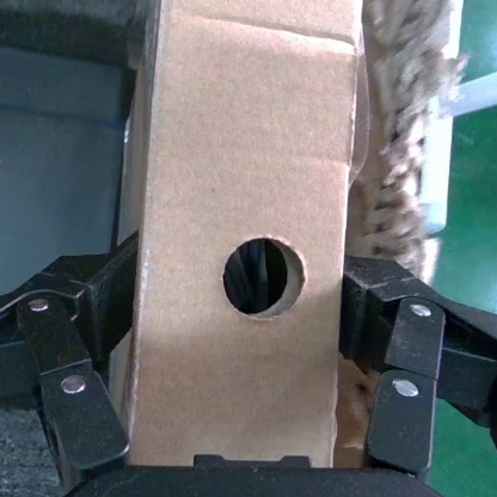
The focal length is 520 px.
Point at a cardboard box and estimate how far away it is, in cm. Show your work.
Position in the image: (253, 63)
Endpoints: (145, 193), (346, 200)
Apparent size = sqrt((346 - 145)^2 + (200 - 193)^2) = 201 px
Real size ≈ 5.0 cm
Distance = focal length * real size / apparent size = 520 * 5.0 / 201 = 12.9 cm
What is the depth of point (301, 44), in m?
0.129
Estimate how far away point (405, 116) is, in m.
0.175
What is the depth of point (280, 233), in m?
0.127
